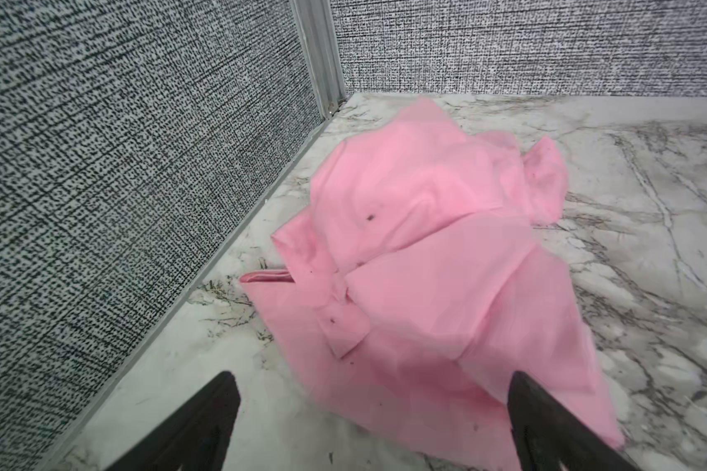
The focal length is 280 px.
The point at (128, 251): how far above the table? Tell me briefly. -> It's 2.1 centimetres up.
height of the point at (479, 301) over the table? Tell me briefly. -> It's 6.4 centimetres up.
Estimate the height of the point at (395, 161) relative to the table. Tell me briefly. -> Its height is 7.8 centimetres.
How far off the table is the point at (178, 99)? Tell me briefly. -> Its height is 9.3 centimetres.
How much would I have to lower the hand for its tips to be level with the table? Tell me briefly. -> The drop is 8.2 centimetres.
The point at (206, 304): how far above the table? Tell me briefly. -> Its height is 0.0 centimetres.
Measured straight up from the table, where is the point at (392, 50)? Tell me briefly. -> Its height is 4.1 centimetres.
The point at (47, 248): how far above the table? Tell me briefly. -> It's 6.2 centimetres up.
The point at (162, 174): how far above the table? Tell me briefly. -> Its height is 5.2 centimetres.
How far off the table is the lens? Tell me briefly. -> The camera is at 18.4 centimetres.
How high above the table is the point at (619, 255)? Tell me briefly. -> It's 0.0 centimetres up.
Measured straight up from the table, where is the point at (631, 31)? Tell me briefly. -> It's 4.9 centimetres up.
